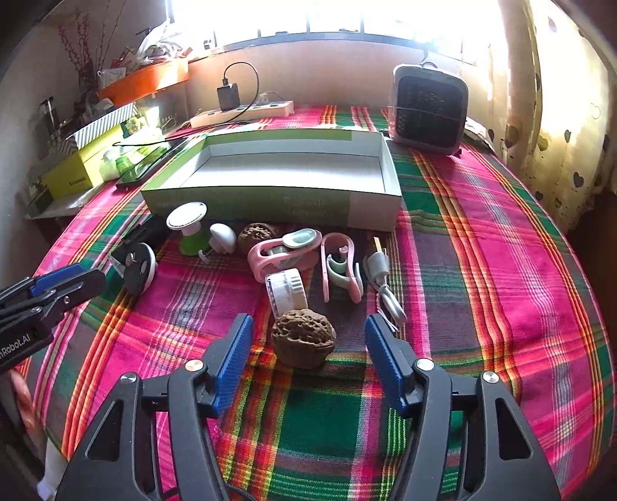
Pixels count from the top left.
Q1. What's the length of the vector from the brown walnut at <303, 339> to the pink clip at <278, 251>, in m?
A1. 0.064 metres

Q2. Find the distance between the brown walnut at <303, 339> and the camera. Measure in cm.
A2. 10.5 centimetres

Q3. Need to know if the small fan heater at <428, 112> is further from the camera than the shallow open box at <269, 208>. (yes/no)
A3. yes

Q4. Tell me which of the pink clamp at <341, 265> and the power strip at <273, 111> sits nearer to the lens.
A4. the pink clamp

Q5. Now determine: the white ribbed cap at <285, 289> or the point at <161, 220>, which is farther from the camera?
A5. the point at <161, 220>

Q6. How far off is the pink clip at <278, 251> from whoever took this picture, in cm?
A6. 15.0 centimetres

